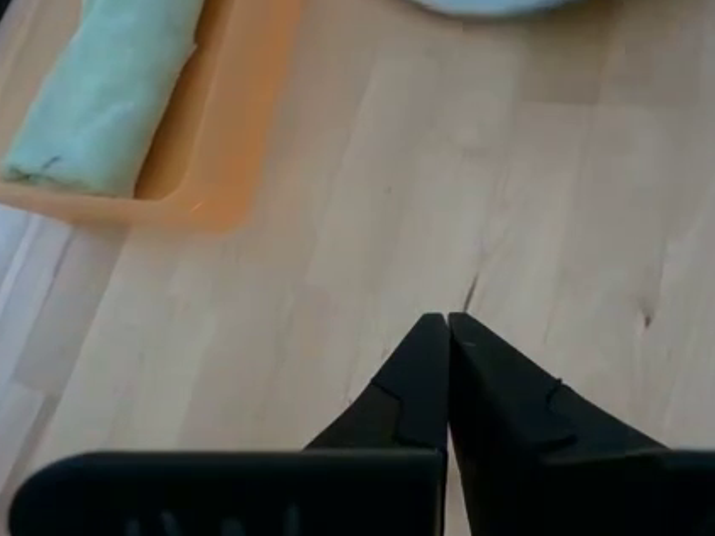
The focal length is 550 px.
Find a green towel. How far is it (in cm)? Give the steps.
Location: (82, 143)
Opposite edges: (70, 43), (174, 85)
Apparent size = sqrt((174 - 70)^2 + (85 - 43)^2) = 112 px
True size ≈ 7.5 cm
Distance from the camera = focal length * true size / apparent size = 550 * 7.5 / 112 = 36.8 cm
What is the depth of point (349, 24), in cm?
37.6
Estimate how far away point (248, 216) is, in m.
0.351
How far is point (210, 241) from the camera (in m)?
0.354
